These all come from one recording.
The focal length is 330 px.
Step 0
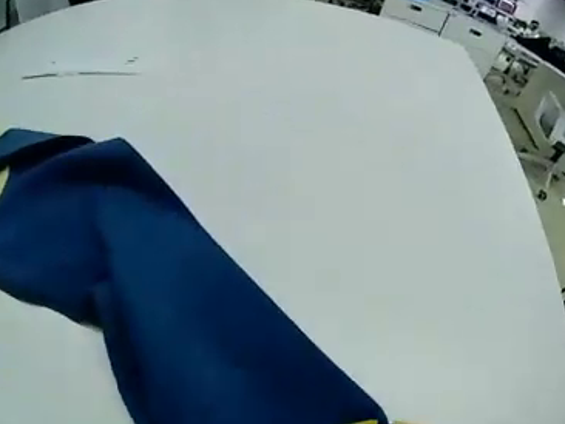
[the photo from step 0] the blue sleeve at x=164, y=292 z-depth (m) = 0.152
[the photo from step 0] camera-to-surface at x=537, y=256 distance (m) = 0.203
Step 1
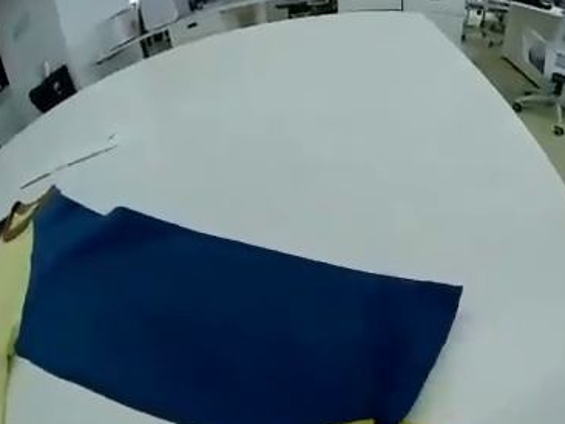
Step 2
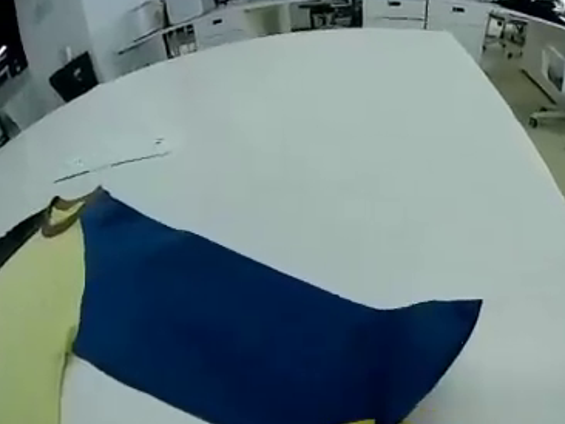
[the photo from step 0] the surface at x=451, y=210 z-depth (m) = 0.227
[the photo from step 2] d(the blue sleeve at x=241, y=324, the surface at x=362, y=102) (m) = 0.335
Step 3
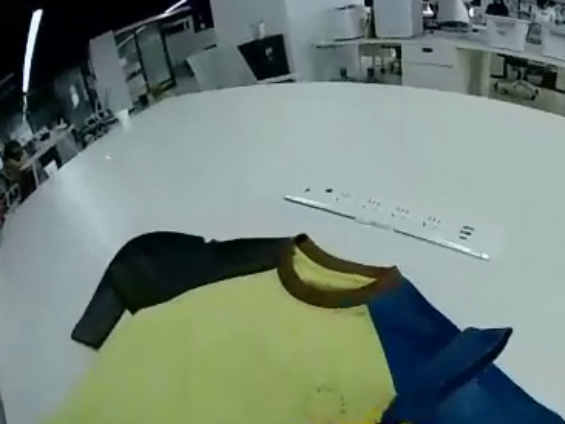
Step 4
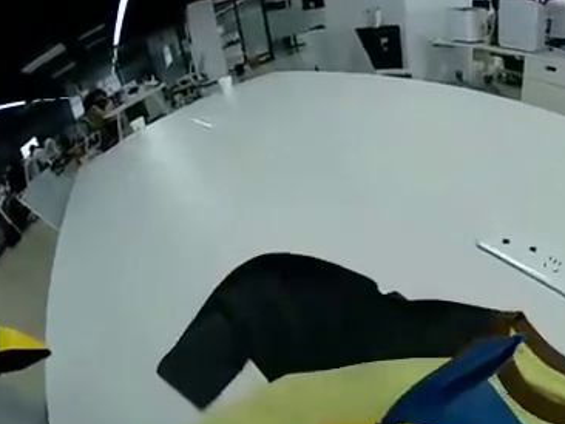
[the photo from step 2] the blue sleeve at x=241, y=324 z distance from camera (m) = 0.205
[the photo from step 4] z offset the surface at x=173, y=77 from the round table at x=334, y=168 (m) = 5.216
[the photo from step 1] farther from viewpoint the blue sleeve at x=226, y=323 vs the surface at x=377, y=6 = surface at x=377, y=6
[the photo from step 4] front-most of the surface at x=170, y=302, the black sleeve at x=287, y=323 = black sleeve at x=287, y=323
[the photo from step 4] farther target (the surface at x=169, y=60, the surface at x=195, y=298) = surface at x=169, y=60
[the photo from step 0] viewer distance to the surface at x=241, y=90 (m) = 0.322
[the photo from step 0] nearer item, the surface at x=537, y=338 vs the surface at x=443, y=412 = surface at x=443, y=412
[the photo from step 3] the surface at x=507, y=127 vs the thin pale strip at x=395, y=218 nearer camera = thin pale strip at x=395, y=218
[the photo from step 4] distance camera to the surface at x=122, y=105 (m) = 4.264
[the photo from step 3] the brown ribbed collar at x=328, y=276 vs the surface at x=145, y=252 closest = brown ribbed collar at x=328, y=276
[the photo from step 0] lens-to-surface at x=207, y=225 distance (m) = 0.195
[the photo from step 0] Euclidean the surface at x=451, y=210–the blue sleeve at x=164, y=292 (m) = 0.207
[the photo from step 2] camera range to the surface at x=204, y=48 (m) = 2.143
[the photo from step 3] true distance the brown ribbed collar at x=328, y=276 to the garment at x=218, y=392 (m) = 0.158
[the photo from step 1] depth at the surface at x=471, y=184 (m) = 0.199
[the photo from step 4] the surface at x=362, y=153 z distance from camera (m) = 0.569
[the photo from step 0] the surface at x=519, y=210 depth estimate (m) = 0.242
